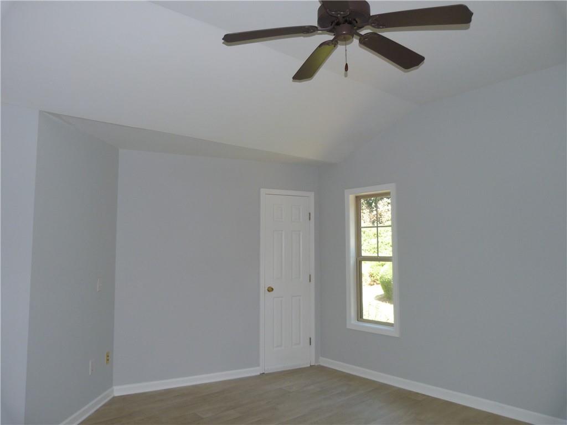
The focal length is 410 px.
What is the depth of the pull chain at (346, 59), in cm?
227.9
